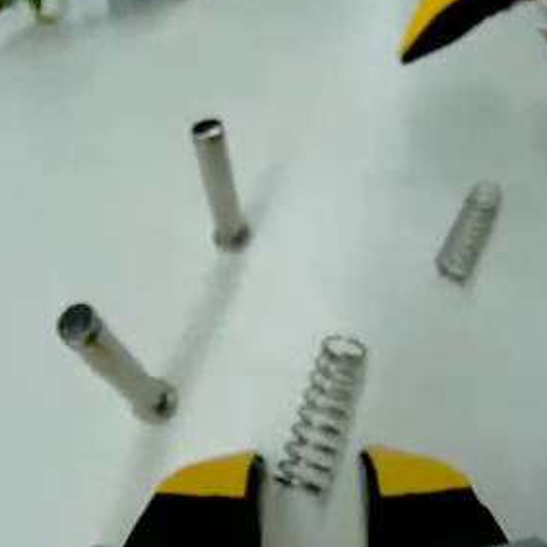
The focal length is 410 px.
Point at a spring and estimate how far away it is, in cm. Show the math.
Position in the image: (321, 410)
Opposite edges: (299, 405), (352, 424)
Size in pixels = sqrt((352 - 299)^2 + (424 - 405)^2) = 56 px
Real size: about 1.9 cm
Distance from the camera = focal length * real size / size in pixels = 410 * 1.9 / 56 = 13.9 cm
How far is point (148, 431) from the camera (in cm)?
12.6
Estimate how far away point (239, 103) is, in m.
0.25
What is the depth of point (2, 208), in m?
0.20
